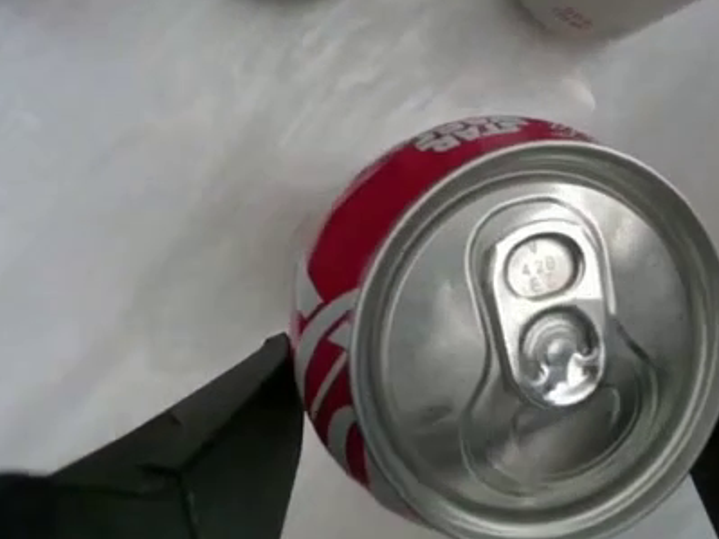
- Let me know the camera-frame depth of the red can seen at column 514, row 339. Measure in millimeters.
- It's about 75 millimeters away.
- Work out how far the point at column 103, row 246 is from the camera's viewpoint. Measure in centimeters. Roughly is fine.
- It's 19 centimeters away.
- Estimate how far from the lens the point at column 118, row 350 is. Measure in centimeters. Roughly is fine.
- 19 centimeters or so.
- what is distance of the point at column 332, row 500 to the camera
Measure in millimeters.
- About 200 millimeters from the camera.
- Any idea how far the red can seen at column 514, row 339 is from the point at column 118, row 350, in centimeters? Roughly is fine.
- Roughly 15 centimeters in a straight line.
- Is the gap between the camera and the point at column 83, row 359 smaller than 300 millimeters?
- Yes
